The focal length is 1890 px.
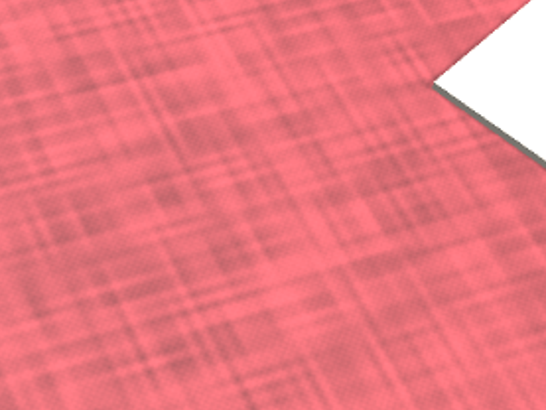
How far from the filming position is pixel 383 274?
0.532m

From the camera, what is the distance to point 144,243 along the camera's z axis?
1.722 ft

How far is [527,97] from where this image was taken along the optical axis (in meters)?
0.579

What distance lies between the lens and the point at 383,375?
0.512m
